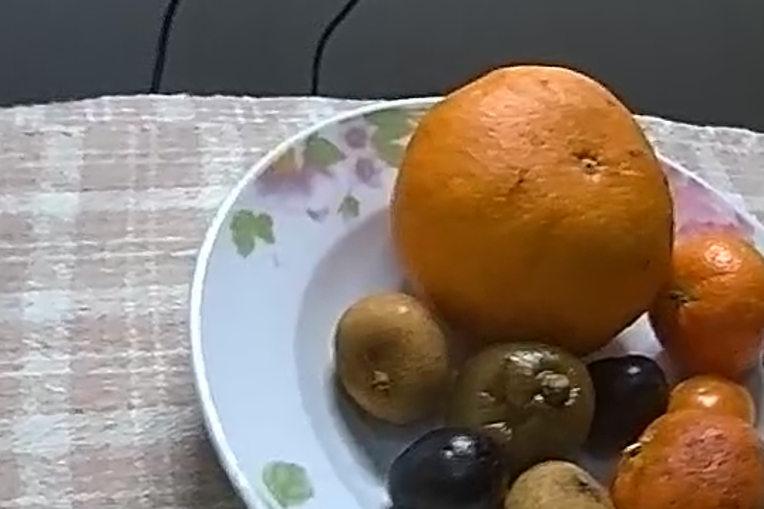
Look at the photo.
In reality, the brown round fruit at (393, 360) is 2.6 centimeters wide.
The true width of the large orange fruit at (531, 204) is 6.6 centimeters.
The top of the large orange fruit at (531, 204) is 6.6 centimeters above the tabletop.
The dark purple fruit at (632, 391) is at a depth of 20.2 centimeters.
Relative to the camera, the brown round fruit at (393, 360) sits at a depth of 18.9 centimeters.
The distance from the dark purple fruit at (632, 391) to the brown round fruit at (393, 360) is 5.8 centimeters.
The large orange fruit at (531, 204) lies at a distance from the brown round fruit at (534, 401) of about 4.3 centimeters.
